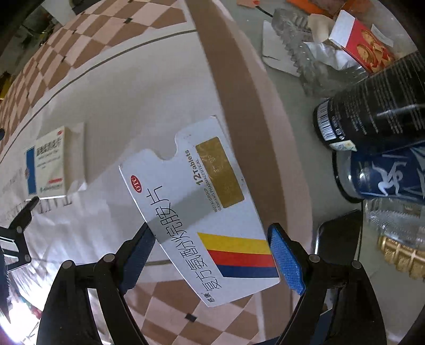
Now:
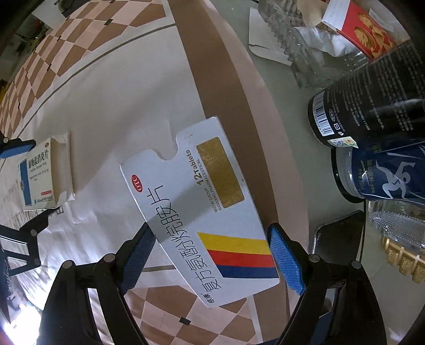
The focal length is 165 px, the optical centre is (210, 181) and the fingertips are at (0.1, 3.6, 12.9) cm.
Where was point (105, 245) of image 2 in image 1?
[115, 238]
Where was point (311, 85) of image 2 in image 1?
[317, 95]
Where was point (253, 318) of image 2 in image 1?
[258, 314]
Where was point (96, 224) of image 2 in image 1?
[107, 215]
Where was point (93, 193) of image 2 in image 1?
[106, 184]
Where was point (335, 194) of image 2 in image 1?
[336, 195]
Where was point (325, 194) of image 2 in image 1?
[327, 194]
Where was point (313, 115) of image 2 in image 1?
[317, 122]
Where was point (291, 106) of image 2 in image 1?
[299, 112]
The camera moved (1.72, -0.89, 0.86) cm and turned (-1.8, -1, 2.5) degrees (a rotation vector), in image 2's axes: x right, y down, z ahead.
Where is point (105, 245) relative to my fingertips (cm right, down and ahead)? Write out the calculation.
Match in image 1: (115, 238)
Lens distortion: too large to triangulate
Depth ≈ 13.9 cm
Right of the camera ≈ -11.1 cm
Down from the camera ≈ 6.8 cm
From the fingertips = (right, down, depth) - fingertips = (-11.1, 6.8, 13.9) - (0.1, 3.6, 12.9) = (-11.2, 3.2, 1.0) cm
Would closing now pinch that exact spot? no
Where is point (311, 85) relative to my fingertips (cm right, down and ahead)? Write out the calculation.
Match in image 1: (317, 95)
Lens distortion: too large to triangulate
Depth ≈ 19.1 cm
Right of the camera ≈ 15.9 cm
Down from the camera ≈ -15.2 cm
From the fingertips = (right, down, depth) - fingertips = (15.9, -15.2, 19.1) - (0.1, 3.6, 12.9) = (15.8, -18.8, 6.2) cm
Would closing now pinch that exact spot? no
